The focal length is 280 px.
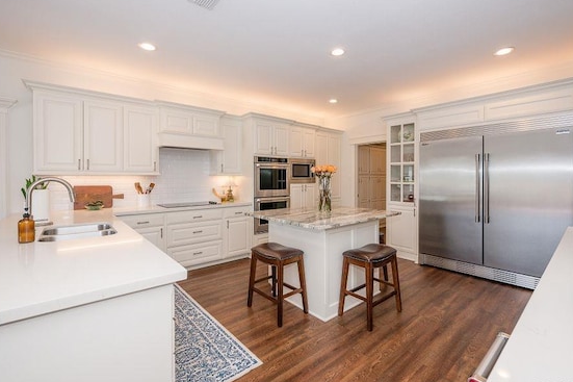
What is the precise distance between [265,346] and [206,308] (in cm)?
90

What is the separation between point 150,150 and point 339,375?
3.44m

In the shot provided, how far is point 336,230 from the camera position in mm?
2642

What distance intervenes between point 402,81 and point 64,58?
4.32 meters

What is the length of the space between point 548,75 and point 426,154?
1.66 metres

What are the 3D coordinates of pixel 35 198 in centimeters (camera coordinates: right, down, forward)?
(-190, 5, 223)

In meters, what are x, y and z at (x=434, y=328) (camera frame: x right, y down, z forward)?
(1.27, 1.17, 2.36)

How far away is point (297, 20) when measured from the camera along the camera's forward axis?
2401 millimetres

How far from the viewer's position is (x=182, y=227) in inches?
153

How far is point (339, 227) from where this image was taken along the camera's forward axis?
2.63 metres

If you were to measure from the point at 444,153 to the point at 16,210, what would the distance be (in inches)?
210

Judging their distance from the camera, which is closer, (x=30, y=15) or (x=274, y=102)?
(x=30, y=15)

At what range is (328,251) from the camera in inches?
102

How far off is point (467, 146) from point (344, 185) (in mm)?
2691

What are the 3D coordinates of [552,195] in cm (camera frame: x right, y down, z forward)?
(293, 4, 291)

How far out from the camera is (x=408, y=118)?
168 inches

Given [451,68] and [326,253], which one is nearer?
[326,253]

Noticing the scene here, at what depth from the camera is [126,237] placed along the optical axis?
180 cm

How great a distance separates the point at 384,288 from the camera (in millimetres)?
3183

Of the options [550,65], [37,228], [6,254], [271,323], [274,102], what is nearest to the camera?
[6,254]

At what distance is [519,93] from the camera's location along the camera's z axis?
3.12 m

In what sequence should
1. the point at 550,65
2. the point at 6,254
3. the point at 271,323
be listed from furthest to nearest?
the point at 550,65 → the point at 271,323 → the point at 6,254

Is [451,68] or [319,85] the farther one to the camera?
[319,85]
